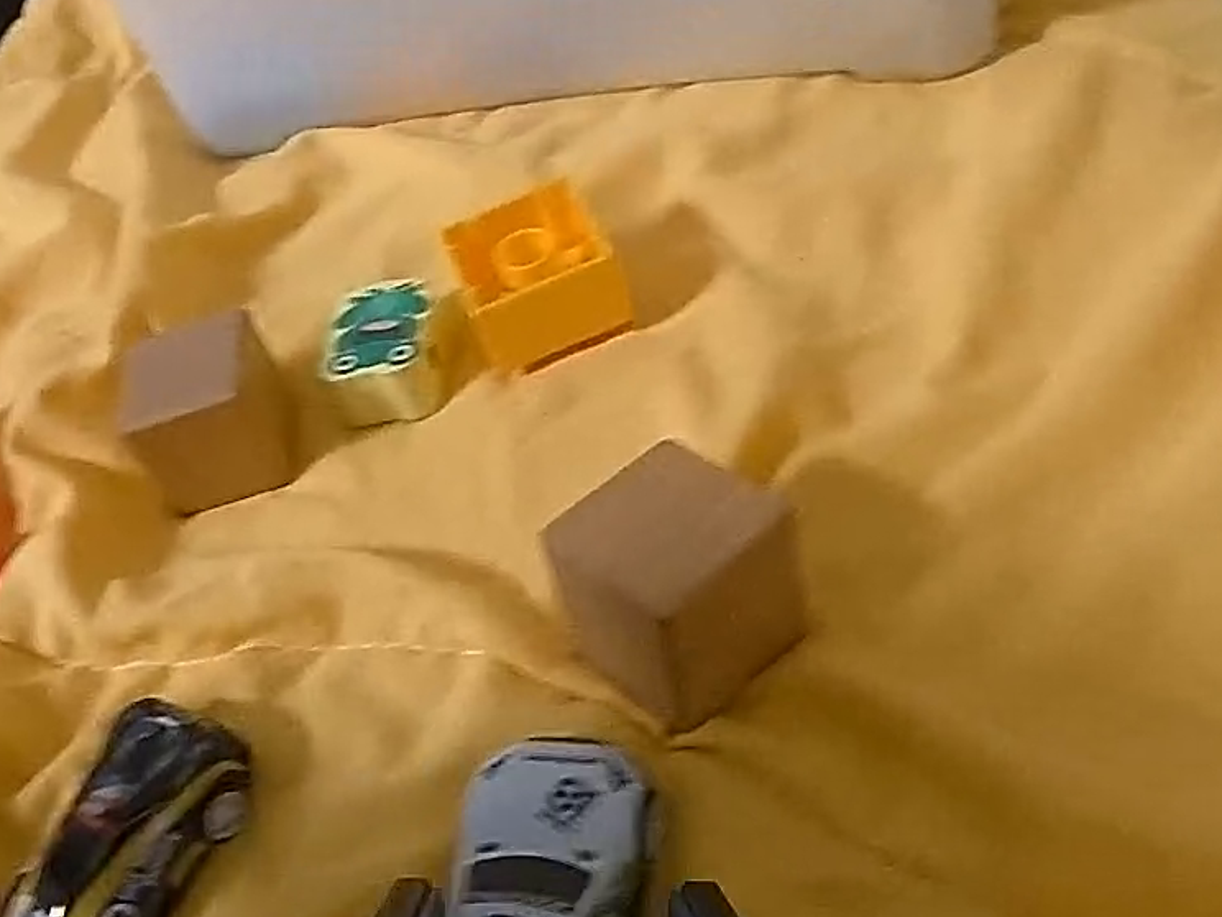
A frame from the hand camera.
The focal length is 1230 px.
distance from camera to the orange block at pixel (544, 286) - 9.6 inches.
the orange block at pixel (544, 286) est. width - 1.3 inches.
